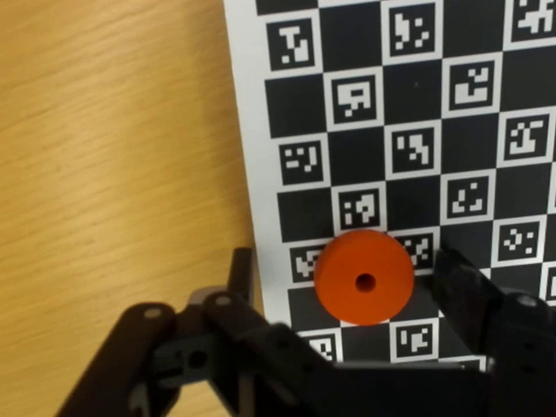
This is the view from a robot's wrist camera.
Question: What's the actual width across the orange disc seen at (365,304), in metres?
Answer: 0.036 m

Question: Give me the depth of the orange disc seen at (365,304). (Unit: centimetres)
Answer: 15.9 cm

